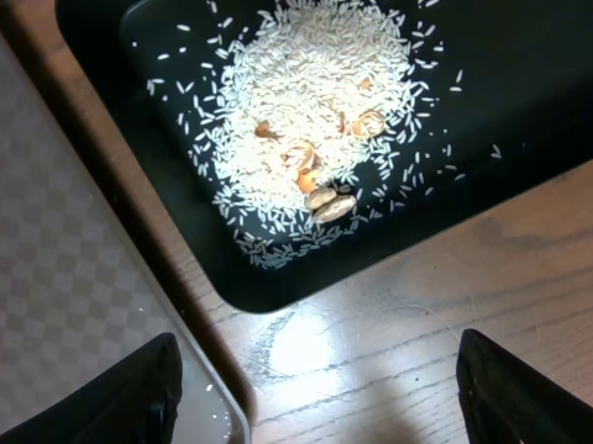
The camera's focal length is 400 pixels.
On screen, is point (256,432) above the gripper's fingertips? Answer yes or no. No
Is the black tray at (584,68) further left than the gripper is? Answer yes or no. No
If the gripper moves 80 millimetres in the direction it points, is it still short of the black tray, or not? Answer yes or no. Yes
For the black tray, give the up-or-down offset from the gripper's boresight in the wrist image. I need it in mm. 57 millimetres up
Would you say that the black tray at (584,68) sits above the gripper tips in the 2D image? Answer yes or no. Yes
